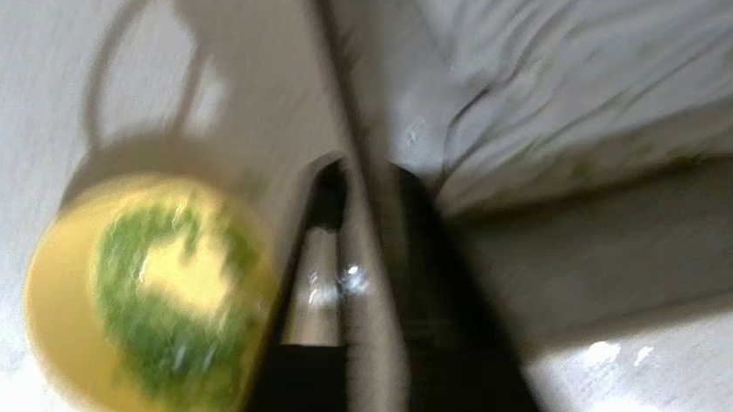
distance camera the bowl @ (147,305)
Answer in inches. about 11.1 in
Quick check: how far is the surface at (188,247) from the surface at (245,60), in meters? about 0.096 m
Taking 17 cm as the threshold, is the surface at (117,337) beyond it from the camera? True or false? true
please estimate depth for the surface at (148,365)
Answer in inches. about 11.1 in
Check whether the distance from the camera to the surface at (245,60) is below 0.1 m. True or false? false
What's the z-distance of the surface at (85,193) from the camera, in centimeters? about 26.4 cm
